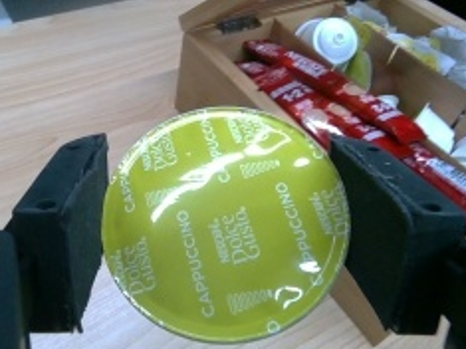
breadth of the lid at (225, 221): 4.4 cm
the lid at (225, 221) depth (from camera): 7.7 cm
